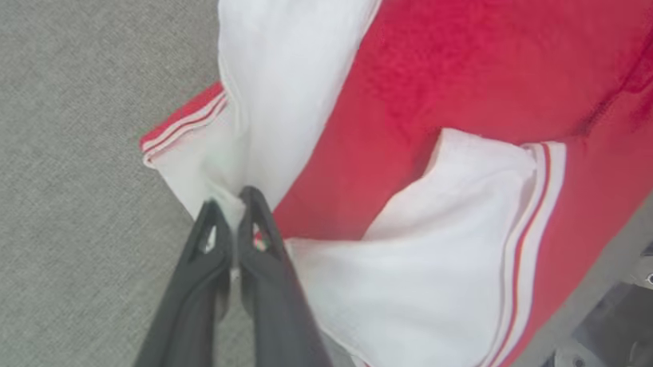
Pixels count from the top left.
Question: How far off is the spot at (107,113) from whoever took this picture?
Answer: 0.196 m or so.

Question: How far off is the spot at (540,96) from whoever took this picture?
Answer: 0.218 m or so.

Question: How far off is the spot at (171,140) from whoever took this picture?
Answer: 0.196 m or so.

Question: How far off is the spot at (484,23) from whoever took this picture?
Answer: 0.214 m or so.

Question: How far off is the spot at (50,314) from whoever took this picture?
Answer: 0.191 m or so.

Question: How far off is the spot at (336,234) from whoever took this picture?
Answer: 0.211 m or so.

